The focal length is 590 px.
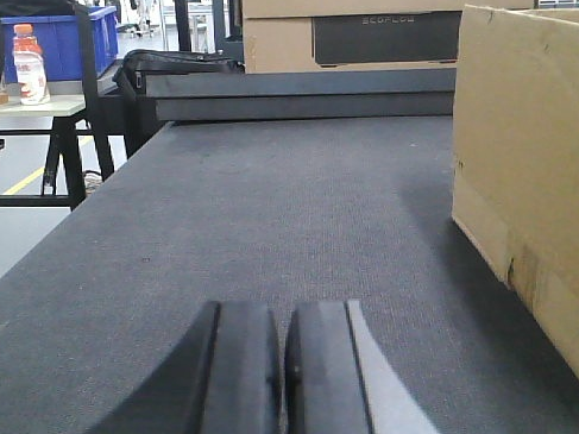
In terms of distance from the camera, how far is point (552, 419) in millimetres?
337

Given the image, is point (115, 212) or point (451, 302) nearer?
point (451, 302)

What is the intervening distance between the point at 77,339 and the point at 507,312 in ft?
1.008

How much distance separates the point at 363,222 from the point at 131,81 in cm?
97.7

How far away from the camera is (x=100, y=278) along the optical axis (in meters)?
0.508

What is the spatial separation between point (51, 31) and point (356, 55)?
84.0 cm

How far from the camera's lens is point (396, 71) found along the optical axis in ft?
3.154

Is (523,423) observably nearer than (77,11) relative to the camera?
Yes

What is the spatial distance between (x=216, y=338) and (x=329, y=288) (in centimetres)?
38.6

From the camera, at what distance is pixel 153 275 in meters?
0.508

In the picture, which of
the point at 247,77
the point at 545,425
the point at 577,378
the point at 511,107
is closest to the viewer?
the point at 545,425

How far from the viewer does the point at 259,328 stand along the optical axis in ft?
0.314

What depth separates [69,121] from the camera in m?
1.389

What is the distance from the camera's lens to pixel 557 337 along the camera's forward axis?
38.4 centimetres

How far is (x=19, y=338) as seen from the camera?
43.0 cm

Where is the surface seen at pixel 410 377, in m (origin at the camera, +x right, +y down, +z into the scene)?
(0.074, 0.098, 0.373)

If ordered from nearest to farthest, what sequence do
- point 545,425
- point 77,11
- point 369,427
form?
point 369,427 < point 545,425 < point 77,11

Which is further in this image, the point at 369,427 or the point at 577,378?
the point at 577,378

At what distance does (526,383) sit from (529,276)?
80 mm

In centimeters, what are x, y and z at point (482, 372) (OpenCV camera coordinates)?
(11.8, 9.5, 37.5)

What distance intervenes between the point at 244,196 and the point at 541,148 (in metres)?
0.367

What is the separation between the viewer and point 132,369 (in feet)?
1.276

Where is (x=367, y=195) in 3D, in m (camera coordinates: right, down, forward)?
(0.088, -0.024, 0.660)
